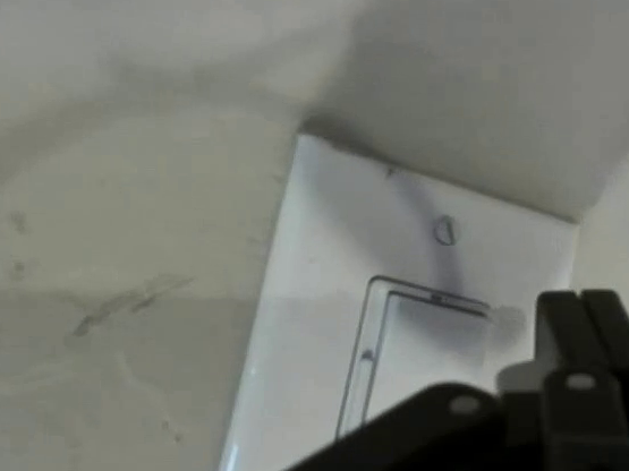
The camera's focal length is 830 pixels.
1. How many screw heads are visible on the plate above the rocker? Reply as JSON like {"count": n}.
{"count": 1}
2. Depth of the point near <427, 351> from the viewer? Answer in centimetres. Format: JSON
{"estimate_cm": 19.8}
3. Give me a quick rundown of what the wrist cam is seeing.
A white rectangular plate with a rocker-style switch is mounted on a scuffed, off-white wall, tilted in the frame. Dark gripper parts come in from the lower right, and soft shadows fall across the wall and plate.
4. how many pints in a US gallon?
8 pints
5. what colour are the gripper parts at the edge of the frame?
Black
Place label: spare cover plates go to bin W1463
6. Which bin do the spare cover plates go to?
W1463
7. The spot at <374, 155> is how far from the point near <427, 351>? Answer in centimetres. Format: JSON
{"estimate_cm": 4.9}
